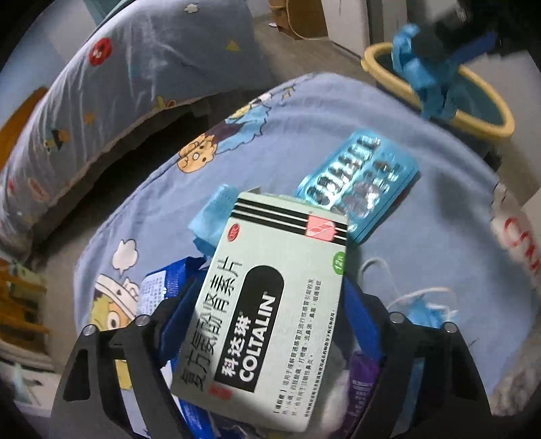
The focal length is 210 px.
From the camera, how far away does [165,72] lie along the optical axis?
1.022 feet

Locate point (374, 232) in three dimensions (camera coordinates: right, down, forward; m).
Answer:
(0.076, 0.007, 0.140)

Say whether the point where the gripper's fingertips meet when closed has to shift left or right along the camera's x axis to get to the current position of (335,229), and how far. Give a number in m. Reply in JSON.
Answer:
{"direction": "right", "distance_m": 0.038}

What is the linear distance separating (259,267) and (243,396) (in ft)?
0.215

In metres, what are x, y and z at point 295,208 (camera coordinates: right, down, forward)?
(0.015, -0.008, 0.122)

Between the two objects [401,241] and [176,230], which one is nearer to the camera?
[401,241]

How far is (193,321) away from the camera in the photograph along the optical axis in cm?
8.7

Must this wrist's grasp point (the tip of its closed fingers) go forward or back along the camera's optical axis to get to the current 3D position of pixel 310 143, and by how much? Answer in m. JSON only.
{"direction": "forward", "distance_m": 0.057}

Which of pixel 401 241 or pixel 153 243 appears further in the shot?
pixel 153 243

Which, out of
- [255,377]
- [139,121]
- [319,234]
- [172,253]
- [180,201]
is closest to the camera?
[255,377]

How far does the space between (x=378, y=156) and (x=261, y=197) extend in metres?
0.106

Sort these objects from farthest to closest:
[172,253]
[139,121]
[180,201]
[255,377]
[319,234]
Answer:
[139,121]
[180,201]
[172,253]
[319,234]
[255,377]

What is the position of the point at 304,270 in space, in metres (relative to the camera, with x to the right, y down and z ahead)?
(0.017, 0.024, 0.103)

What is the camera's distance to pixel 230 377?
2.92 inches

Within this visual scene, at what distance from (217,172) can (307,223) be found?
0.126m

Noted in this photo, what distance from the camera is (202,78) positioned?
350 mm

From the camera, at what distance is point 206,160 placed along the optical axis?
0.216 m

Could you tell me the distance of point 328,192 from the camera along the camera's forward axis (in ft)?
0.510

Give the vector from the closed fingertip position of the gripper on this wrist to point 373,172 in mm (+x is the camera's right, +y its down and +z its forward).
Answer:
(82, -75, 17)

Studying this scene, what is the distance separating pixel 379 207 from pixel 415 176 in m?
0.051

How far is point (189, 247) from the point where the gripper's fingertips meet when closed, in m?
0.088

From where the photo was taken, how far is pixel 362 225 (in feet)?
0.460

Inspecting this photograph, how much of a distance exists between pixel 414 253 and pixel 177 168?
0.825 feet

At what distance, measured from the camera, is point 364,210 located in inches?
5.60

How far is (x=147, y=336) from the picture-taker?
0.061m

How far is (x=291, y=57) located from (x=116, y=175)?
981 mm

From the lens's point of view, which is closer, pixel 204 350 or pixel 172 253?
pixel 204 350
